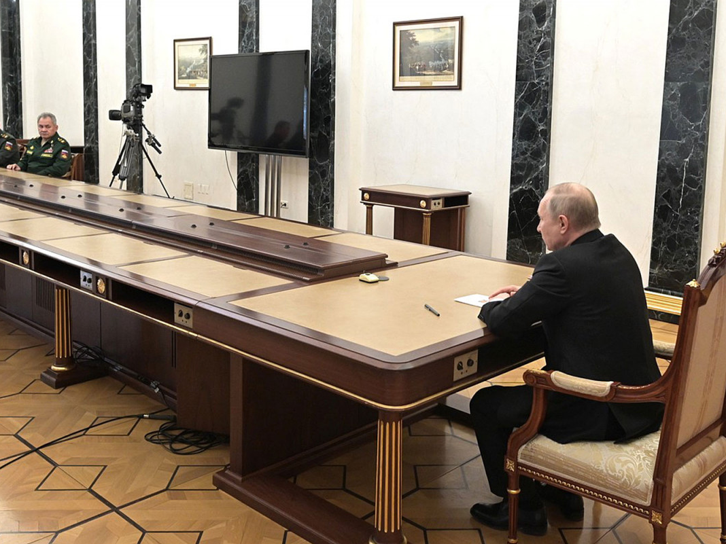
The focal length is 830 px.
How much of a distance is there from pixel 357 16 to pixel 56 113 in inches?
207

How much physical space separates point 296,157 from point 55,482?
4.92 meters

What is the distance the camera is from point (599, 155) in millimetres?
5412

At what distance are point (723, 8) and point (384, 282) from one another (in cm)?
307

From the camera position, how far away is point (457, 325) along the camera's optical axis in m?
2.40

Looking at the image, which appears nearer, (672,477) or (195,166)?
(672,477)

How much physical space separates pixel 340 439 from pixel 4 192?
305cm

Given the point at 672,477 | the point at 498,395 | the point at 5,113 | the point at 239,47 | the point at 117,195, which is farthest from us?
the point at 5,113

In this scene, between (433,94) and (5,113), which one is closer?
(433,94)

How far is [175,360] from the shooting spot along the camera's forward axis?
138 inches

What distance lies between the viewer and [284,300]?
2.63m

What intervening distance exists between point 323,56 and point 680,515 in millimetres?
5187

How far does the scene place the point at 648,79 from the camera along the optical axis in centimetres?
510

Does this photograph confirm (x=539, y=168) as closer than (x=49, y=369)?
No

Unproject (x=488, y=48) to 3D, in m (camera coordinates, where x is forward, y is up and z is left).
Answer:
(5.94, 1.60, -0.90)

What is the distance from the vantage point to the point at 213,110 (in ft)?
25.7

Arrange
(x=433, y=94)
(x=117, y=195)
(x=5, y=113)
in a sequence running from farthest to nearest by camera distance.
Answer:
(x=5, y=113) > (x=433, y=94) > (x=117, y=195)

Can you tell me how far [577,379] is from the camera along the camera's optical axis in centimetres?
222

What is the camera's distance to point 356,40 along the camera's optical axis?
6.78 metres

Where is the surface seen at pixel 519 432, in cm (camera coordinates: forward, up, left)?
(234, -45, -44)

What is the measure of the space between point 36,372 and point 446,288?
231 centimetres

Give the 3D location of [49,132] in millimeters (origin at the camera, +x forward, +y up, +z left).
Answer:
(7604, 1297, 2906)

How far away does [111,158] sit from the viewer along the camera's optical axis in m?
9.57
